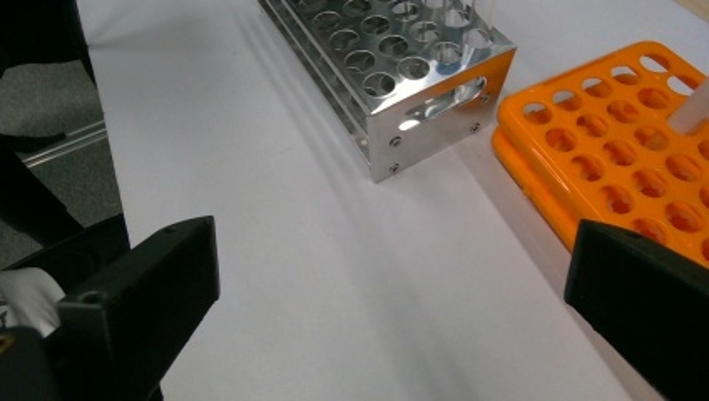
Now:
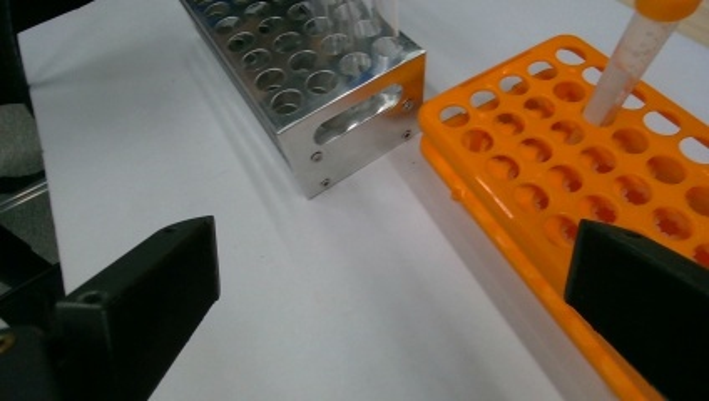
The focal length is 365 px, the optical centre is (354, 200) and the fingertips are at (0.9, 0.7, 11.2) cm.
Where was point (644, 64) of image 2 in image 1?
out of view
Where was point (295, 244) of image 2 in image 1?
[361, 226]
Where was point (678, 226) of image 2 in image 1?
out of view
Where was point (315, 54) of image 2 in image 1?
[404, 39]
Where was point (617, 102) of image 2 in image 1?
[706, 115]
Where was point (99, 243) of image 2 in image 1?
[162, 208]
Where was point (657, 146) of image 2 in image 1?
out of view
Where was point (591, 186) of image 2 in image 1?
[676, 193]
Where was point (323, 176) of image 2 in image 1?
[395, 161]
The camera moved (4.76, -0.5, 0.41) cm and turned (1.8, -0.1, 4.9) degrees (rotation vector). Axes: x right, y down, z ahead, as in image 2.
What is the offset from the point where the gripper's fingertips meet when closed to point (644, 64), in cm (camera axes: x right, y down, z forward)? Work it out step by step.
Match in image 1: out of view, so can't triangulate
Depth ≈ 16.2 cm
Right of the camera = (x - centre x) × depth / focal length = (644 - 354) × 16.2 / 365 = 12.9 cm
Down from the camera = (y - centre y) × depth / focal length = (64 - 200) × 16.2 / 365 = -6.0 cm
From the fingertips = (right, down, depth) - fingertips = (12.9, -6.0, 16.2) - (0.9, 0.7, 11.2) = (12.0, -6.7, 5.0) cm
Between the fingers? no
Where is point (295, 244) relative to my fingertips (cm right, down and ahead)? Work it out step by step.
Match in image 1: (361, 226)
Lens distortion: small
Corrected for the turn = (361, 226) rotated by (-1.8, 0.1, -4.9) degrees = (364, 237)
Disparity in x = 364 - 295 = 69 px
Pixels from centre = 364 - 354 = 10 px
Depth = (focal length × move right - pixels from centre × move ahead) / disparity = (365 × 4.76 - 10 × 0.41) / 69 = (1737.4 - 4.1) / 69 = 1733.3 / 69 = 25.1 cm
Right of the camera = (x - centre x) × depth / focal length = (295 - 354) × 25.1 / 365 = -4.1 cm
Down from the camera = (y - centre y) × depth / focal length = (244 - 200) × 25.1 / 365 = 3.0 cm
From the fingertips = (right, down, depth) - fingertips = (-4.1, 3.0, 25.1) - (0.9, 0.7, 11.2) = (-5.0, 2.3, 13.9) cm
Between the fingers? no
